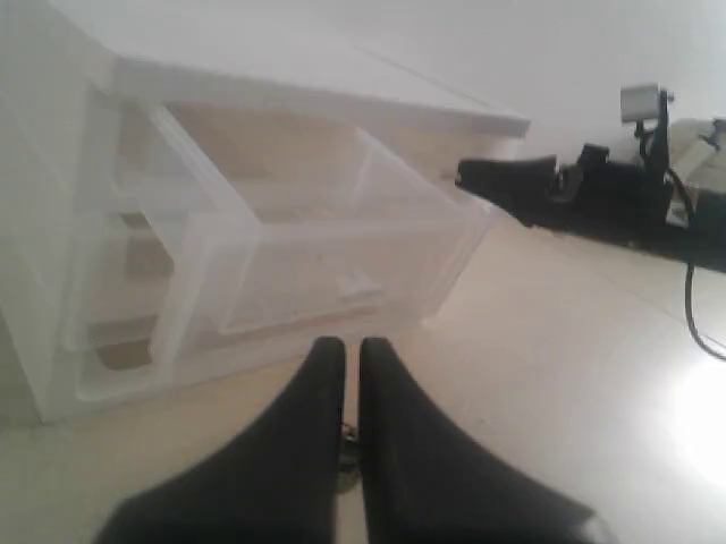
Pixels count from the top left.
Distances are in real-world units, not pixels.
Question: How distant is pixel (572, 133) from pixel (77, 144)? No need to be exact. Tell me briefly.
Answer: It comes to 86 centimetres.

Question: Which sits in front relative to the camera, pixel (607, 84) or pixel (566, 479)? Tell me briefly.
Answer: Pixel (566, 479) is in front.

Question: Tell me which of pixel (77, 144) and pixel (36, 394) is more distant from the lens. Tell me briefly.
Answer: pixel (36, 394)

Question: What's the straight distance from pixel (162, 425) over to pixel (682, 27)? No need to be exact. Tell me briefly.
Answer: Estimated: 106 centimetres.

